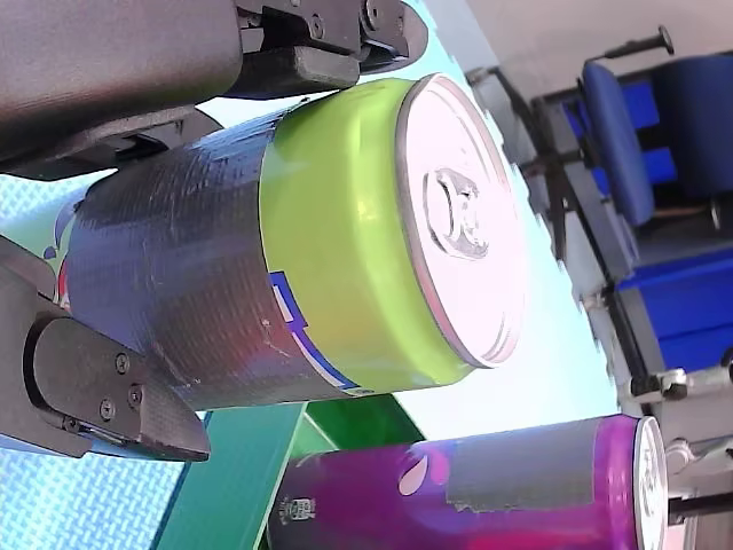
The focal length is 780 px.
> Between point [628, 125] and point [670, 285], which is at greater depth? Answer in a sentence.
That's point [670, 285].
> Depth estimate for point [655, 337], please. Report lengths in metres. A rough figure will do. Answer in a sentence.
It's about 3.0 metres away.
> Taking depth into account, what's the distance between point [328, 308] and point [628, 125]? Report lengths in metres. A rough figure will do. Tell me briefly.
Roughly 2.1 metres.
